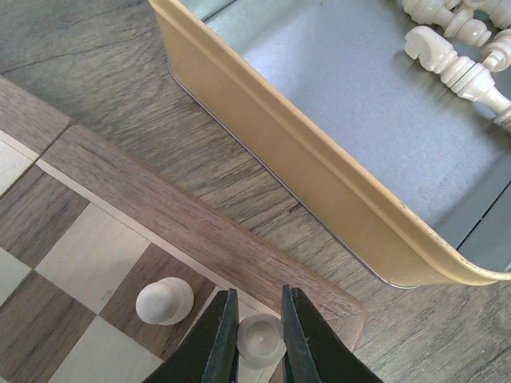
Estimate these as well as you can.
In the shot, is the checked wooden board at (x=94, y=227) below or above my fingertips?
above
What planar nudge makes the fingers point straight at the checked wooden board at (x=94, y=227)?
left: 6.3 cm, then up: 1.0 cm
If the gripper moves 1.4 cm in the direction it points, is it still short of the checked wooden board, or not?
yep
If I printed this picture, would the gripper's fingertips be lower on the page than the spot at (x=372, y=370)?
nope
